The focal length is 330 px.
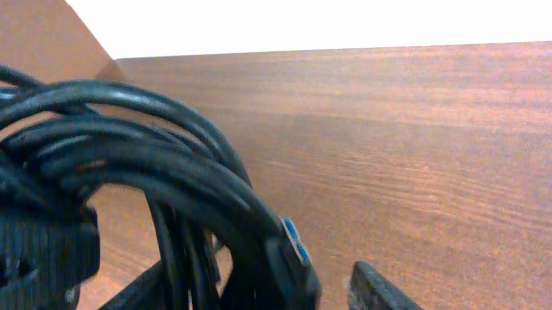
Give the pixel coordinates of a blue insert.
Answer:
(297, 245)

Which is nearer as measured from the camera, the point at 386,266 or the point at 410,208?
the point at 386,266

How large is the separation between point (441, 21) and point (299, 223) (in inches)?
12.28

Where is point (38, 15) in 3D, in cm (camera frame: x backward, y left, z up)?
(-69.2, 51.3, 30.2)

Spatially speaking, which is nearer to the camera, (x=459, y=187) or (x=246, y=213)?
(x=246, y=213)

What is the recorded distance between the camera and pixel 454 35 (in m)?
0.421

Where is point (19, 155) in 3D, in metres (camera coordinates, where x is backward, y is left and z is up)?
(-0.079, 0.064, 0.000)

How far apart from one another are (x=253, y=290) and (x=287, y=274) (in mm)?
11

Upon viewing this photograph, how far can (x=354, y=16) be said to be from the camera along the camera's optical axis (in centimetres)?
46.3

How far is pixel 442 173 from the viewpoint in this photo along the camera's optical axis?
1.015 feet

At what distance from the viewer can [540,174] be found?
27.8cm

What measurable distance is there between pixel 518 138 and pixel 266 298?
1.073 ft

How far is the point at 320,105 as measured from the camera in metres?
0.437

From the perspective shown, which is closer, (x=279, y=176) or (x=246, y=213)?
(x=246, y=213)

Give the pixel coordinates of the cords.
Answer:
[148, 163]

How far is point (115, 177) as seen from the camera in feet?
0.251

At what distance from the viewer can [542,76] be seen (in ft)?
1.131

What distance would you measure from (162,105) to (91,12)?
0.838 meters

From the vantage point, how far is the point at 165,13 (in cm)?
63.4
